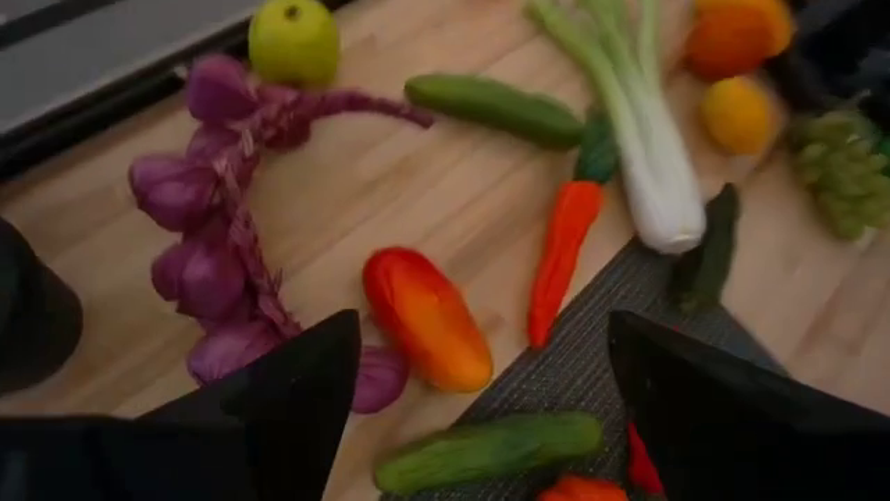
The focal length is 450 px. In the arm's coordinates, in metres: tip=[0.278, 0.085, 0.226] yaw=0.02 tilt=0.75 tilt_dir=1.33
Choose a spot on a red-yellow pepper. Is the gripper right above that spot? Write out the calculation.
Red-yellow pepper: at (423, 319)
Going straight down, the gripper lands at: (394, 394)
Offset right in the image ≈ 0.014 m
Offset up in the image ≈ 0.046 m
Image right, in the arm's axes = (cos(yaw), sin(yaw)) = (cos(0.02), sin(0.02)) = (1.000, 0.020)
Image up, in the arm's axes = (-sin(yaw), cos(yaw)) = (-0.020, 1.000)
Move = offset right × image right + offset up × image up = 0.014 × (1.000, 0.020) + 0.046 × (-0.020, 1.000) = (0.013, 0.046) m
Target = tip + move = (0.278, 0.085) + (0.013, 0.046) = (0.291, 0.131) m
Length of the move = √(0.013² + 0.046²) = 0.048 m
Lined up (within 0.02 m)? 0.048 ≥ 0.02, so no
